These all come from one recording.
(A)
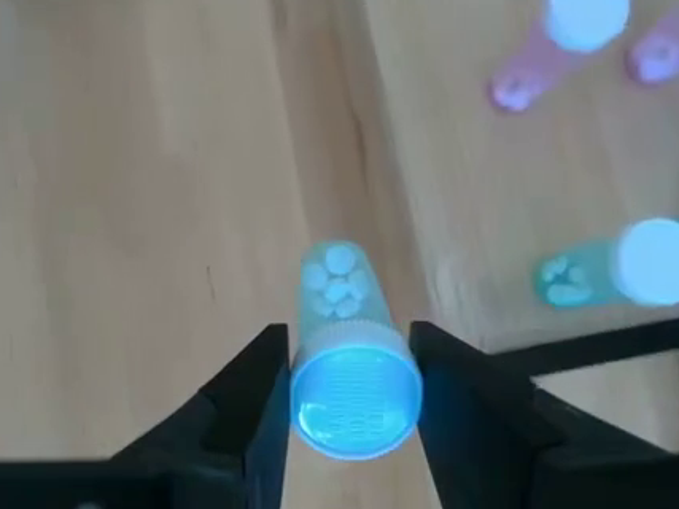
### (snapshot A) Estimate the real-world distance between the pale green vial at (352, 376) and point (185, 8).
~0.386 m

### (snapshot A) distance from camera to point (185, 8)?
~0.391 m

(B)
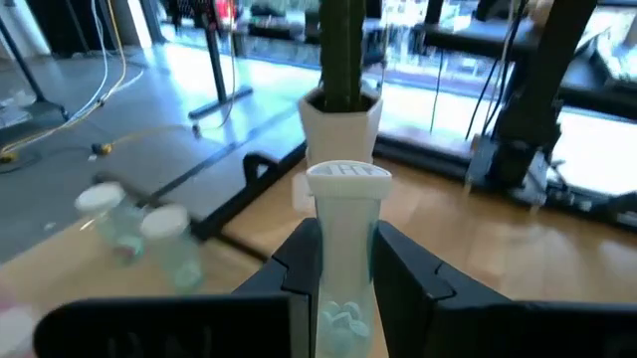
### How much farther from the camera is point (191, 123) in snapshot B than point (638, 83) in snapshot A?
2.454 m

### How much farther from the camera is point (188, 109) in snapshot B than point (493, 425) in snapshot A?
2.848 m

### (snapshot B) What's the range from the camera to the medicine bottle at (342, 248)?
~0.095 m

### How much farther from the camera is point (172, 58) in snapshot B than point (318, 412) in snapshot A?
4.083 m

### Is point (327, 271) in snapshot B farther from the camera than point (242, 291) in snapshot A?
no

